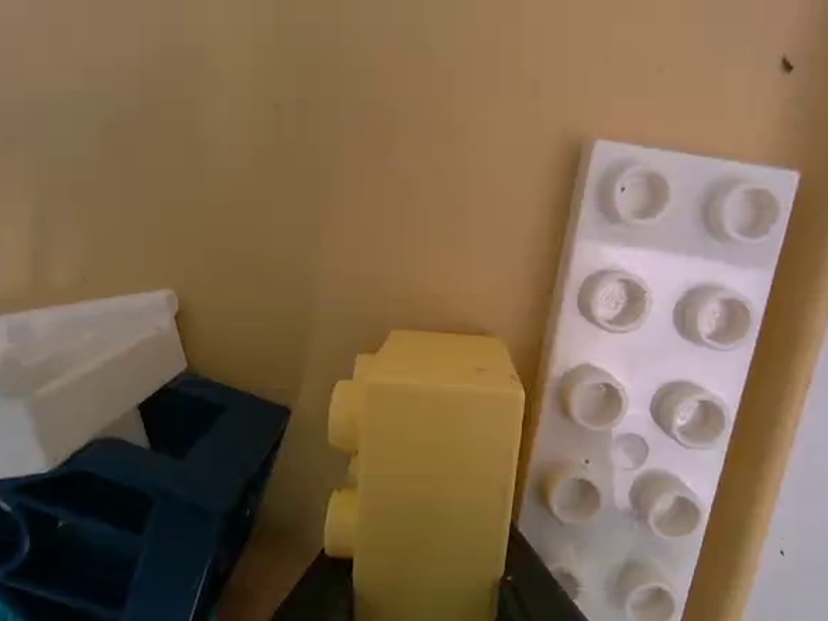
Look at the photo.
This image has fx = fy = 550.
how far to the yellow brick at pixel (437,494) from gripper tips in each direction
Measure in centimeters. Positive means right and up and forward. (+0.2, +2.3, -1.4)
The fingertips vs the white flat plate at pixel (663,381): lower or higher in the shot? lower
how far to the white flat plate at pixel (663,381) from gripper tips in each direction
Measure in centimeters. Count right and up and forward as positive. (+4.0, +2.7, +0.9)
